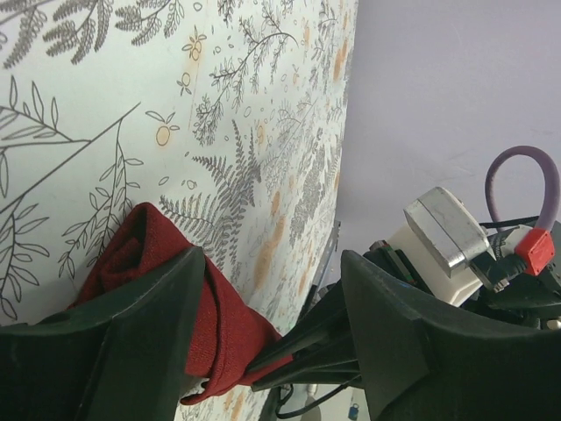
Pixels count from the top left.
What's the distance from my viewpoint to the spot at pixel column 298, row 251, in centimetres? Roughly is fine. 44
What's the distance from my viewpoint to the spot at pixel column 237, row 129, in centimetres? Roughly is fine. 20
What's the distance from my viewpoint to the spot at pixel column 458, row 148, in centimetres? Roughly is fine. 59
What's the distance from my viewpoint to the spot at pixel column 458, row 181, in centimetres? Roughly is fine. 62
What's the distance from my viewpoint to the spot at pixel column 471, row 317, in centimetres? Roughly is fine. 8
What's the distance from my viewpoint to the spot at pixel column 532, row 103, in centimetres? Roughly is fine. 51
